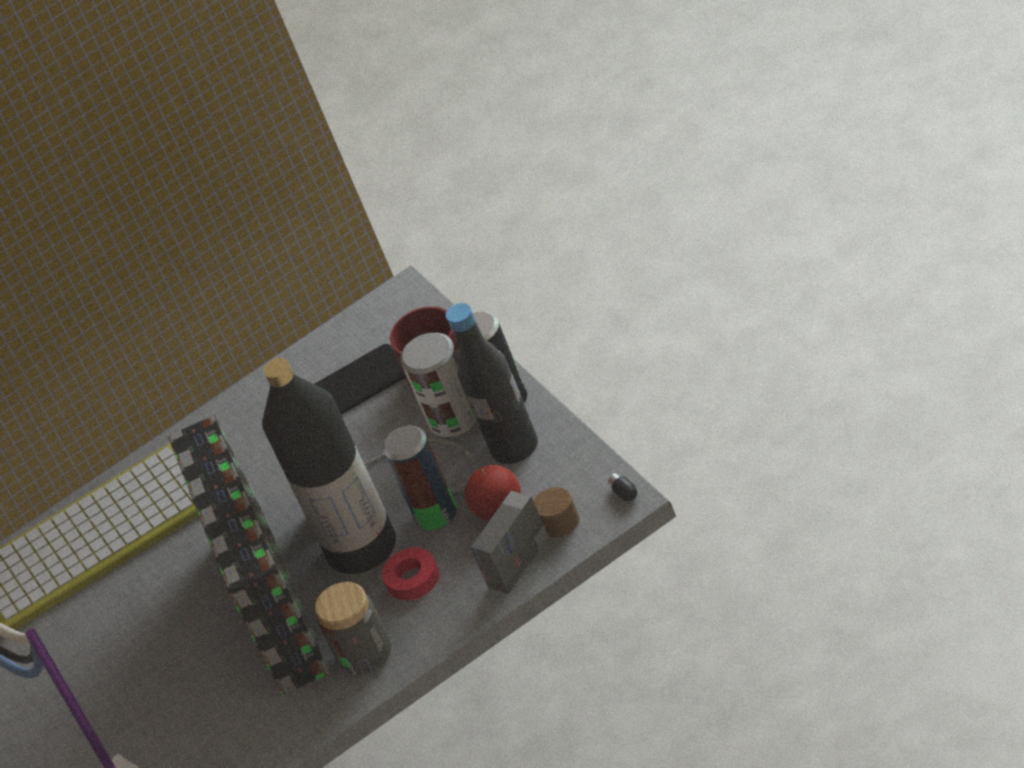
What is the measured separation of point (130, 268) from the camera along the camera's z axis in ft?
14.768

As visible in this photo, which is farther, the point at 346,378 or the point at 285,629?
the point at 346,378

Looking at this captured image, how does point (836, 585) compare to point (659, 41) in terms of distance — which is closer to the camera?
point (836, 585)

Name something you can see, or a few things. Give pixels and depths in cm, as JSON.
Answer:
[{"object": "plug", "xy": [623, 487], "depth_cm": 416.8}, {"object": "phone", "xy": [363, 378], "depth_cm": 444.0}]

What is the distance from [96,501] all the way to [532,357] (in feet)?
3.682

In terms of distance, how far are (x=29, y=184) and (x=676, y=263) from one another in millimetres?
1366

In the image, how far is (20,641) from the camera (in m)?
3.937

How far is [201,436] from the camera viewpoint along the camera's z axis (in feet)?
13.717

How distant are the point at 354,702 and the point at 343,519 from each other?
218 mm

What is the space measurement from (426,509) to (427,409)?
0.153 m

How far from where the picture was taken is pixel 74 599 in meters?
4.328

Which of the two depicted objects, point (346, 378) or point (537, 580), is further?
point (346, 378)

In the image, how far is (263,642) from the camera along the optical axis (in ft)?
13.324

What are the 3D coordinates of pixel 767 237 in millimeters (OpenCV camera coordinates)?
(385, -221, 5415)

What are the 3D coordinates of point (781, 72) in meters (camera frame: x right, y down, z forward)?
(0.425, -0.491, 5.666)

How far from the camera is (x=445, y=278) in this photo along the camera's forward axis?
555.7cm

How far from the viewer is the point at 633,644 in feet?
16.186

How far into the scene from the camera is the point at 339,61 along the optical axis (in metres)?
6.003
